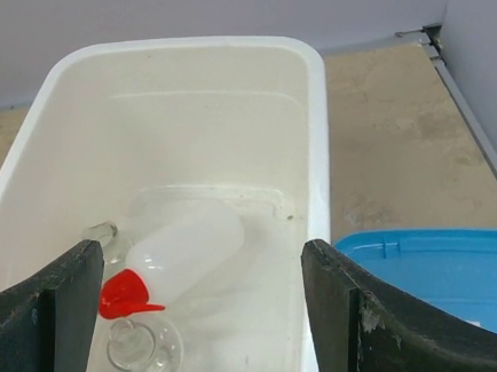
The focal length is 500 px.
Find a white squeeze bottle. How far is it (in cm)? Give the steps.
Location: (189, 246)
Edge pixels: (146, 236), (188, 289)
Span in the image = sqrt((188 - 146)^2 + (289 - 236)^2) = 68 px
Real span: about 5.7 cm
Depth = focal length * real span / span in the image = 500 * 5.7 / 68 = 41.9 cm
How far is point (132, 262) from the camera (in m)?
0.410
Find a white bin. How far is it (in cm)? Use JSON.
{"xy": [172, 121], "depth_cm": 47.8}
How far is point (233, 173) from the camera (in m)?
0.525
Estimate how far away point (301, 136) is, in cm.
40.6
